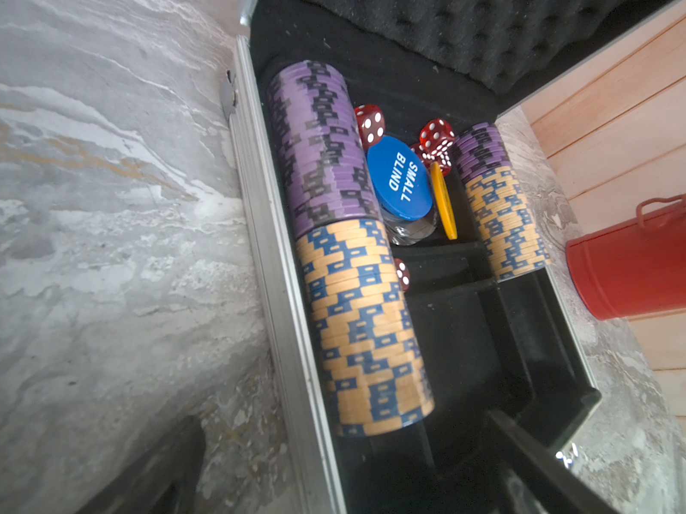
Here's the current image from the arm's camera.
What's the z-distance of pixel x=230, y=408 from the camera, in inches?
Approx. 4.1 inches
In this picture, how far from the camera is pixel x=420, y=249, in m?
Approx. 0.156 metres
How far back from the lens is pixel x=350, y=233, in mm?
Approx. 99 millimetres
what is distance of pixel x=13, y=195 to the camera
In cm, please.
Approx. 9.2 centimetres
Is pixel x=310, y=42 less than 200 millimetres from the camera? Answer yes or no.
Yes
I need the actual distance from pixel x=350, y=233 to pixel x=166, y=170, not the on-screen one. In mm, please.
Approx. 83 millimetres
